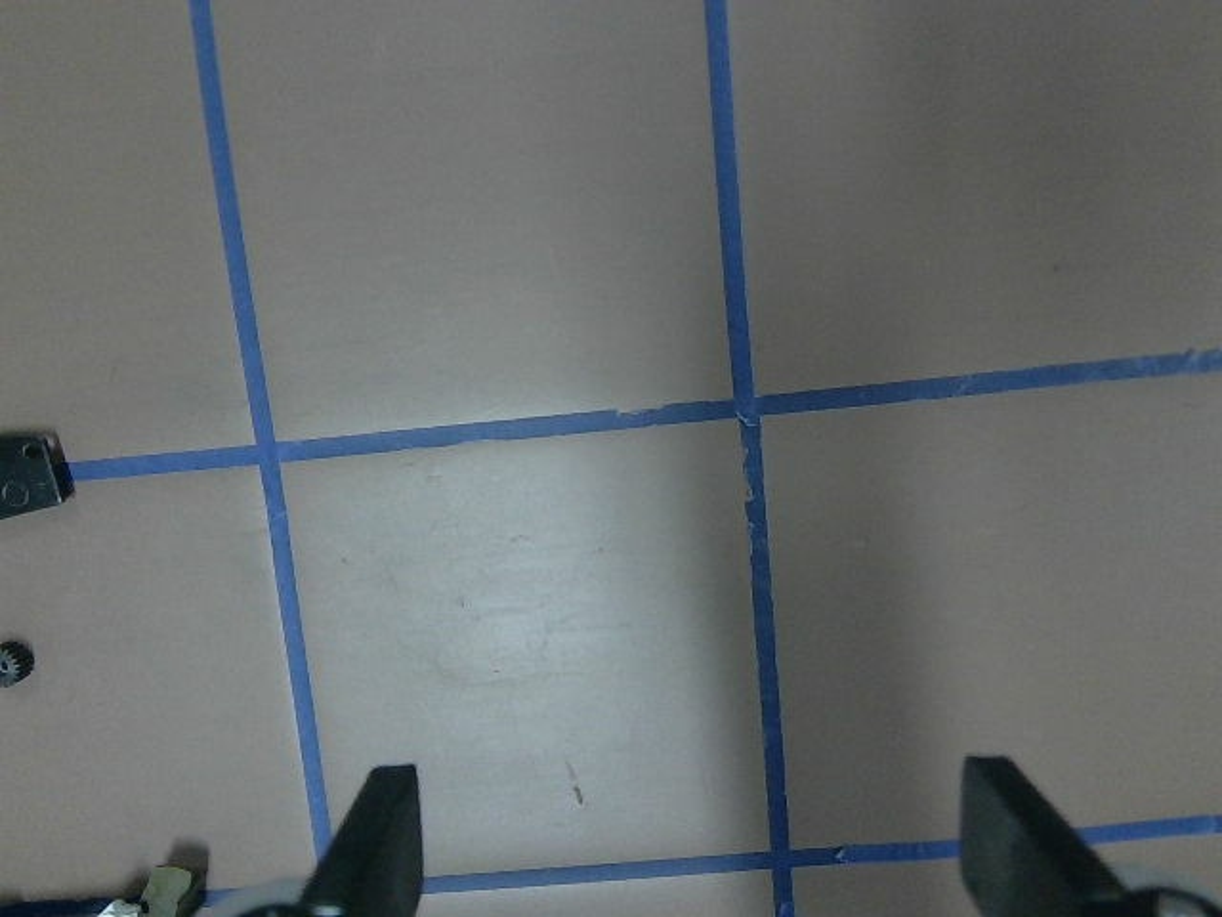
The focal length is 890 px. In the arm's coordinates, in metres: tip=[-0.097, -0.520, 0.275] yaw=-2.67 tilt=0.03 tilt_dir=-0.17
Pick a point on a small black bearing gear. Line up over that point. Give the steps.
Small black bearing gear: pixel (14, 654)
Going straight down, the gripper lands at: (661, 524)
Offset right in the picture ≈ -0.337 m
Offset up in the picture ≈ -0.064 m
Picture right, in the arm's axes = (cos(yaw), sin(yaw)) = (cos(-2.67), sin(-2.67)) = (-0.891, -0.454)
Picture up, in the arm's axes = (-sin(yaw), cos(yaw)) = (0.454, -0.891)
Move = offset right × picture right + offset up × picture up = -0.337 × (-0.891, -0.454) + (-0.064) × (0.454, -0.891) = (0.271, 0.210) m
Goal = tip + move = (-0.097, -0.520) + (0.271, 0.210) = (0.174, -0.310) m
Length of the move = √(0.271² + 0.210²) = 0.343 m
Lined up already (within 0.02 m)? 0.343 ≥ 0.02, so no
